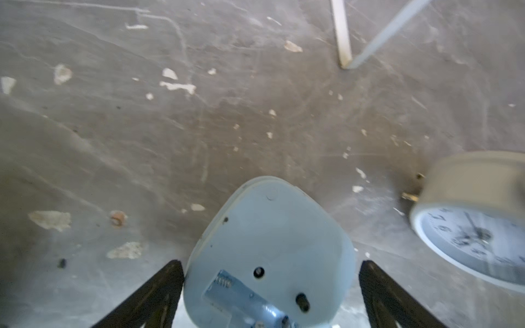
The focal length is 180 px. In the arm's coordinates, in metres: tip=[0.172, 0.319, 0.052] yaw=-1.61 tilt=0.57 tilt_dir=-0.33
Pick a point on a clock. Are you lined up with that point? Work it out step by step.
Clock: at (485, 212)
Spot straight below the gripper: (258, 241)
Offset right in the picture: about 0.129 m
Offset up in the picture: about 0.027 m
Picture right, in the arm's axes = (cos(yaw), sin(yaw)) = (cos(-1.61), sin(-1.61)) = (-0.039, -0.999)
Picture up, in the arm's axes = (-sin(yaw), cos(yaw)) = (0.999, -0.039)
Move = offset right * picture right + offset up * picture up = 0.129 * (-0.039, -0.999) + 0.027 * (0.999, -0.039) = (0.022, -0.130) m
Goal = tip + move = (0.172, 0.319) + (0.022, -0.130) = (0.194, 0.189) m
Length of the move = sqrt(0.022^2 + (-0.130)^2) = 0.132 m
Lined up (within 0.02 m)? 0.132 >= 0.02, so no
